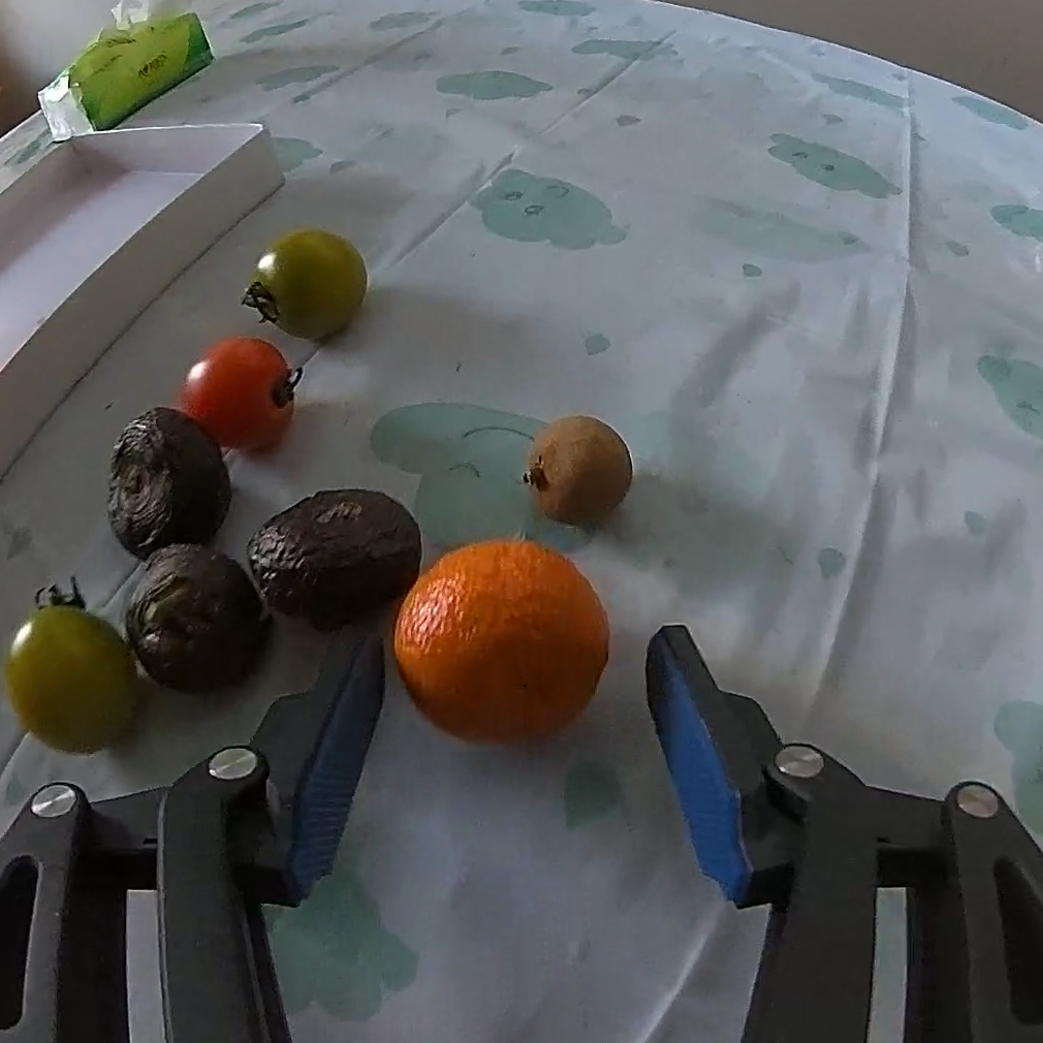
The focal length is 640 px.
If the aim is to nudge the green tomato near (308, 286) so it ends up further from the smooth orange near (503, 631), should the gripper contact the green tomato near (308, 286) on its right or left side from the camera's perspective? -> Right
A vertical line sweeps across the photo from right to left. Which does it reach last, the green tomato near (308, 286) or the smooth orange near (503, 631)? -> The green tomato
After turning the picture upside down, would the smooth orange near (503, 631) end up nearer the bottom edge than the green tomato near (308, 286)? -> No
